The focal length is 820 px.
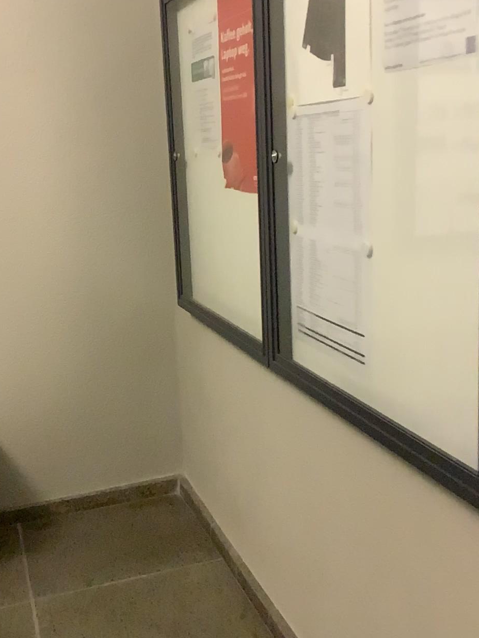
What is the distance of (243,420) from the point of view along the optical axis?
2660 mm

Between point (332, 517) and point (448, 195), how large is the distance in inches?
38.1

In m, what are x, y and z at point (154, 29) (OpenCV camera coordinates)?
(-0.32, -1.10, 3.07)

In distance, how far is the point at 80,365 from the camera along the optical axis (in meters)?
3.30

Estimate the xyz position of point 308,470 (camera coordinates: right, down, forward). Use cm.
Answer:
(18, 40, 217)

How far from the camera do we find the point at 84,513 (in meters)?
3.34

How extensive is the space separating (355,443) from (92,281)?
166 cm

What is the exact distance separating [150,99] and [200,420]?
1258 millimetres

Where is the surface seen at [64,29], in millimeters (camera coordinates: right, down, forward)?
(-653, -1084, 3027)

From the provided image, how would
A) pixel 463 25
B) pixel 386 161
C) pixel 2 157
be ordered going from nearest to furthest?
pixel 463 25
pixel 386 161
pixel 2 157

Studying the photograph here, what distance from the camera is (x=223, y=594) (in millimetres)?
2732

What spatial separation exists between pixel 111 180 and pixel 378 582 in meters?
1.94

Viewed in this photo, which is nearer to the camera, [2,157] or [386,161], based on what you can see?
[386,161]

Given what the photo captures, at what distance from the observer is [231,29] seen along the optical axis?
2.30m

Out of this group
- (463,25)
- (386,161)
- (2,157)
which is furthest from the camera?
(2,157)

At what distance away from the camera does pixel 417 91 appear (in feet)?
4.79

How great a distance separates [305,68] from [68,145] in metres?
1.48

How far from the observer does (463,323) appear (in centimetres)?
141

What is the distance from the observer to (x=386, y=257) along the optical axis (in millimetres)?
1637

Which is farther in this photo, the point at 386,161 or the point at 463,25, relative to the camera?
the point at 386,161

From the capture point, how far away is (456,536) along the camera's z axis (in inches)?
60.2

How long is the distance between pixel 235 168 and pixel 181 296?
0.86 metres
